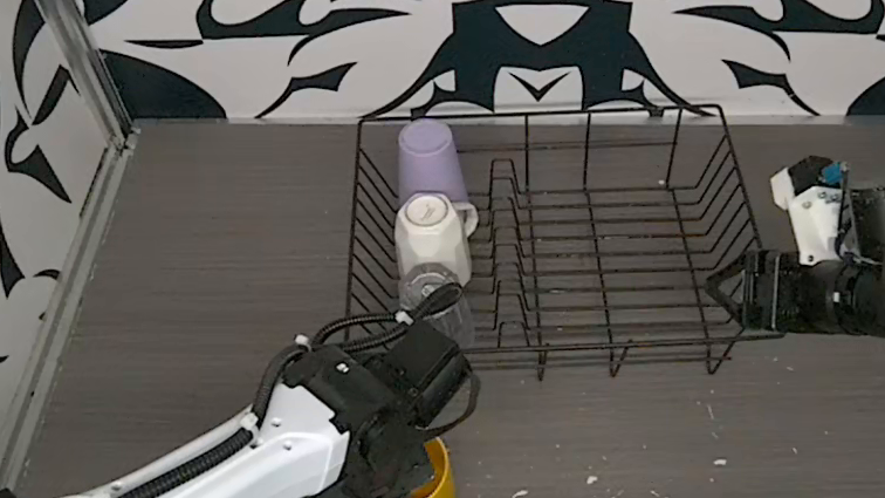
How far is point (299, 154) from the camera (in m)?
1.23
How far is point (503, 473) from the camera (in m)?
0.92
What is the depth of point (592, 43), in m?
1.19
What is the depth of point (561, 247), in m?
1.08
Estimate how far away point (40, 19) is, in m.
1.10
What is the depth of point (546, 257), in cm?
106.7
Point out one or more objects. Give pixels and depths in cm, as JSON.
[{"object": "lavender plastic cup", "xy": [429, 150], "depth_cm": 99.5}, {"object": "white ceramic mug", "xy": [427, 226], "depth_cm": 95.1}, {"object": "black wire dish rack", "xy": [602, 238], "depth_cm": 108.0}, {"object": "clear glass cup", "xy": [417, 281], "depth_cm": 93.9}]
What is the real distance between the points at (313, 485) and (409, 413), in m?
0.11
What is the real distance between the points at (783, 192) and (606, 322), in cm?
31.2
